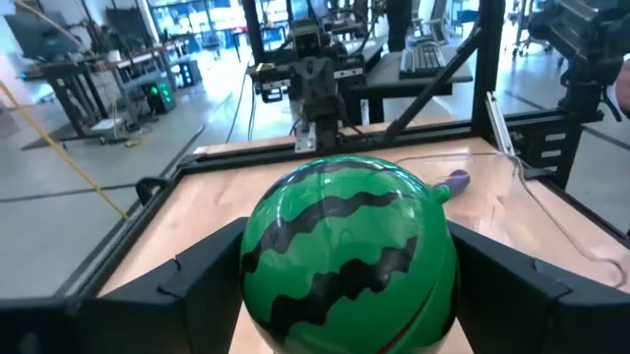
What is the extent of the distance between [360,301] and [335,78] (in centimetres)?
51.3

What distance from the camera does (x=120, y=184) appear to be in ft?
8.811

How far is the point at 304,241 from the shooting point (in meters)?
0.072

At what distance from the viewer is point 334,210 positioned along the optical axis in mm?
74

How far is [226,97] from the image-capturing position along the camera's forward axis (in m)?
4.756

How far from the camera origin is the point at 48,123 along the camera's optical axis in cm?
429.4

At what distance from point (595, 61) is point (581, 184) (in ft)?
5.825

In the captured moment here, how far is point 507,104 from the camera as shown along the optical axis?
3.023 m

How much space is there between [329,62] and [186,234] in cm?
38.4

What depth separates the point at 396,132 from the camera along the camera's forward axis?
76.1 centimetres

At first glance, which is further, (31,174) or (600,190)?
(31,174)

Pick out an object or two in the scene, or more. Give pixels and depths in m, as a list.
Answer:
- green striped ball [346, 253]: 0.068 m

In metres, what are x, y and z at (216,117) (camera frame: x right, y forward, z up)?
(-1.264, 3.963, 0.779)

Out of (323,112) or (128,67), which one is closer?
(323,112)

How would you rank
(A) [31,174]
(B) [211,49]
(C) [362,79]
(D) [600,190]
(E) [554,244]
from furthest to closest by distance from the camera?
(B) [211,49], (A) [31,174], (D) [600,190], (C) [362,79], (E) [554,244]

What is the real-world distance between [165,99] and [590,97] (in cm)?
471.4

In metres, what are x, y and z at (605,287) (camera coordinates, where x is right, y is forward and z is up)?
(0.057, 0.062, -0.021)

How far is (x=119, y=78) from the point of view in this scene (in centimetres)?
374.0
